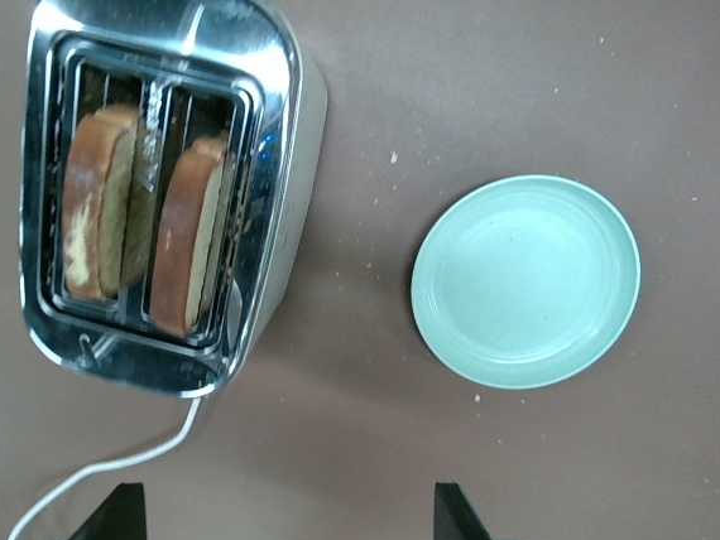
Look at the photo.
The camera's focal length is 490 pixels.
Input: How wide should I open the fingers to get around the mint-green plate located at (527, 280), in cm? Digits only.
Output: 19.8
